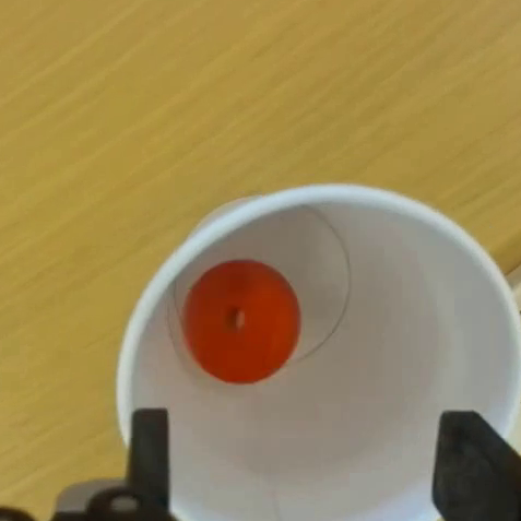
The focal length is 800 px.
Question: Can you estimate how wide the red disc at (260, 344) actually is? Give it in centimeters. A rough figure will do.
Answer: 4 centimeters

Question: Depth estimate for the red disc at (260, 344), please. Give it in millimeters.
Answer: 249 millimeters

